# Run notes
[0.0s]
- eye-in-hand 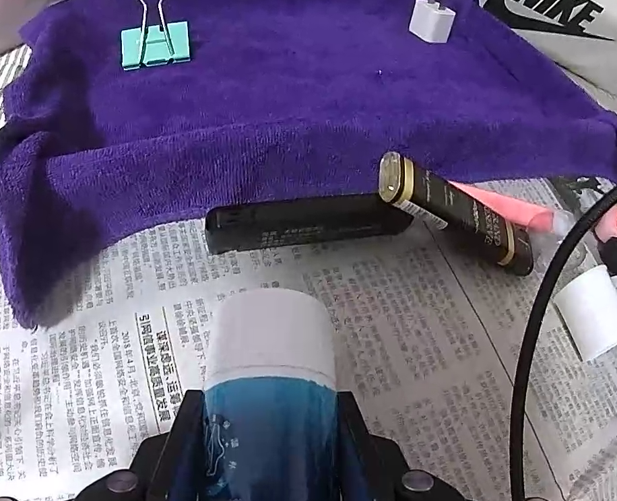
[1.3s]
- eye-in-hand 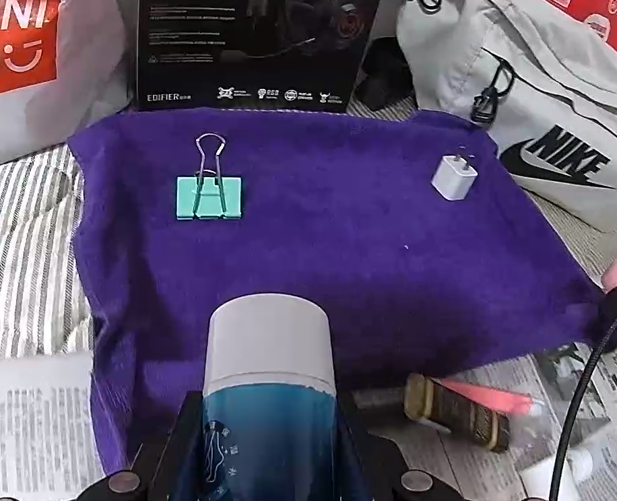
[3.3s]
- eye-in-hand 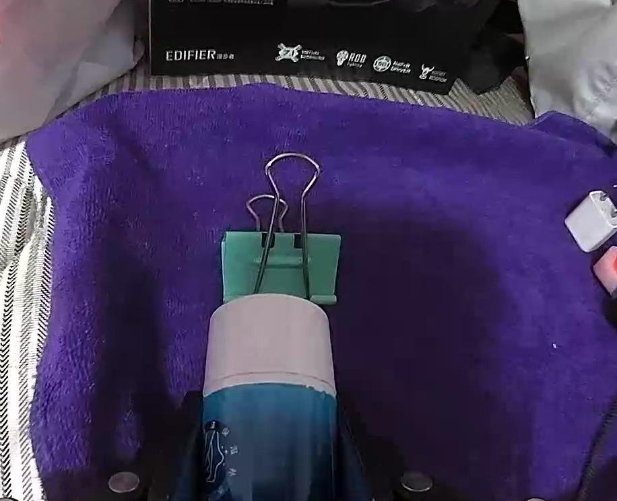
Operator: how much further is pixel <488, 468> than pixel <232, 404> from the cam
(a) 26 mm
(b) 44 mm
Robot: (b)
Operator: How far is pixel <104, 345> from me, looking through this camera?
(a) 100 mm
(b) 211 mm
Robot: (a)
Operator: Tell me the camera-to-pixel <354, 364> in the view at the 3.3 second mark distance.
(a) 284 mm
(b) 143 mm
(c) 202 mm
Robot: (b)
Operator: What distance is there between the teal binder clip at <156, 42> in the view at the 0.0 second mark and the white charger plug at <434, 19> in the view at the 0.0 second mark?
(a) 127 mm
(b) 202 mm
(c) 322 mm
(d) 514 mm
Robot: (b)
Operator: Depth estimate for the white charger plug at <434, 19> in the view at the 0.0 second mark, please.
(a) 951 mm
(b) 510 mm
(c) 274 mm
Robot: (c)
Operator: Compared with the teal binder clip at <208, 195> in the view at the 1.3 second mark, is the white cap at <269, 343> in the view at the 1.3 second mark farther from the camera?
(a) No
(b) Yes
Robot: (a)
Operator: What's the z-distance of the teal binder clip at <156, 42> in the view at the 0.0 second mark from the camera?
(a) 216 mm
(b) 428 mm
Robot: (a)
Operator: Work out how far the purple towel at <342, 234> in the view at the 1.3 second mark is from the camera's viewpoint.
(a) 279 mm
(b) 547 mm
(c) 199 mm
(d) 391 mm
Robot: (a)
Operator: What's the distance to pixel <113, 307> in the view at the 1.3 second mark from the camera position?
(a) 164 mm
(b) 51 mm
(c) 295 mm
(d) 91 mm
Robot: (a)
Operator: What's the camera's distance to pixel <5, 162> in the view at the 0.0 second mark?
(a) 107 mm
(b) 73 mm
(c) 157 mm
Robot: (a)
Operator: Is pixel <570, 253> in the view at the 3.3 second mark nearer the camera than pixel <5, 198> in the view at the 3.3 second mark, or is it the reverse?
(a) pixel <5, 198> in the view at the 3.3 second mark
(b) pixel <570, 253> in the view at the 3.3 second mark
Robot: (a)
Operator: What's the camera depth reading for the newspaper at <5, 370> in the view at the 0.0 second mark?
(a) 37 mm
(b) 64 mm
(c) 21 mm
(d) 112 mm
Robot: (d)
